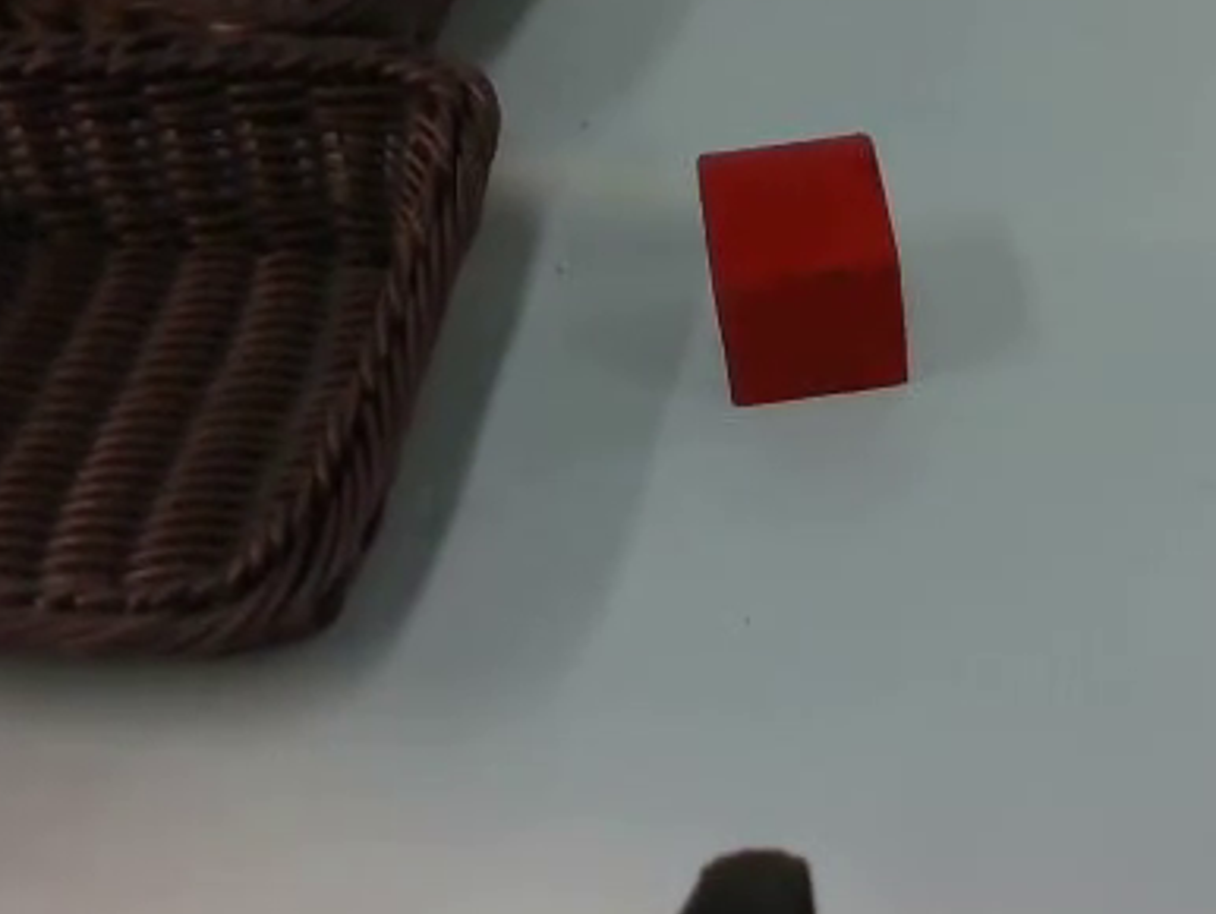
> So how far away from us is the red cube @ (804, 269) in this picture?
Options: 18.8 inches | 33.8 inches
18.8 inches
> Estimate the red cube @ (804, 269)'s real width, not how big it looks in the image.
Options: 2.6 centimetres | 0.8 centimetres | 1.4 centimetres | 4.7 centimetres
4.7 centimetres
